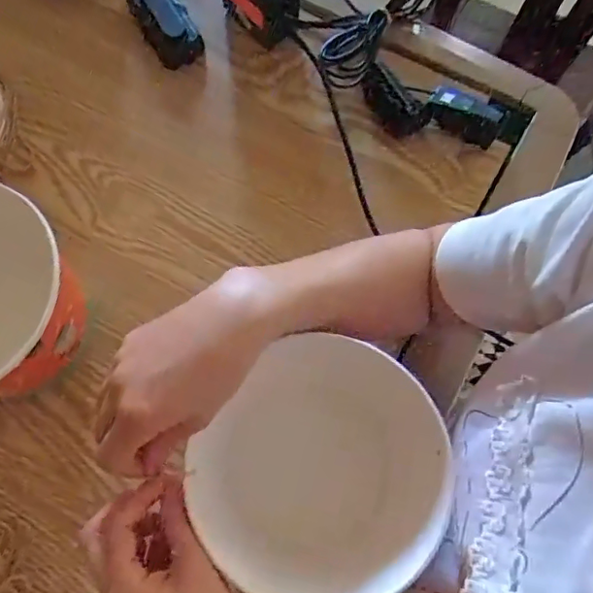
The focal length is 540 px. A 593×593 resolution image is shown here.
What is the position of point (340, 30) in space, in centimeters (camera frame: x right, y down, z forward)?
(4.6, -28.3, 57.8)

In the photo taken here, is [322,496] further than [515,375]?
Yes

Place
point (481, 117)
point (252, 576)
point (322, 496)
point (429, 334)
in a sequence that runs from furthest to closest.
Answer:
point (481, 117), point (322, 496), point (429, 334), point (252, 576)

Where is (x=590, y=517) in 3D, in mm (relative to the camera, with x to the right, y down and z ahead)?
(144, 109, 283)

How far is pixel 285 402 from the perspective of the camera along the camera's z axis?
19.50 inches

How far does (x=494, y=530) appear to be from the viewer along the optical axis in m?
0.335

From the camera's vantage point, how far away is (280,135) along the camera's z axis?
22.19 inches

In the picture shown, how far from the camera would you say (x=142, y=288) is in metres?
0.508

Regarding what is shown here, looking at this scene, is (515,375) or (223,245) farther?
(223,245)

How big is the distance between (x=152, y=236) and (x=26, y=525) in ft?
0.898

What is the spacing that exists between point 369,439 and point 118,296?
0.860 ft

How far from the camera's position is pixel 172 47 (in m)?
0.587

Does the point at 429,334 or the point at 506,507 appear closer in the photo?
the point at 506,507

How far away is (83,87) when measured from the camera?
57.6 cm

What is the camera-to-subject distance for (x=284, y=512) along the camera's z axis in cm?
47.3

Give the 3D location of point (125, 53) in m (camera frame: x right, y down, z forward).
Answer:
(-0.189, -0.268, 0.583)

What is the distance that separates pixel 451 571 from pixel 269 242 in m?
0.312

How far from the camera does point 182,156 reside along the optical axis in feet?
1.820

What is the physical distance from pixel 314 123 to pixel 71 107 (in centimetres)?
26.4

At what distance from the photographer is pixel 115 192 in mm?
540

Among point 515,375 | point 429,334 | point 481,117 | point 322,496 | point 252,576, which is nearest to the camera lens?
point 252,576

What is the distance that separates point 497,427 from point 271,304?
6.70 inches

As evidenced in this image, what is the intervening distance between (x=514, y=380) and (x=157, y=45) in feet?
1.635
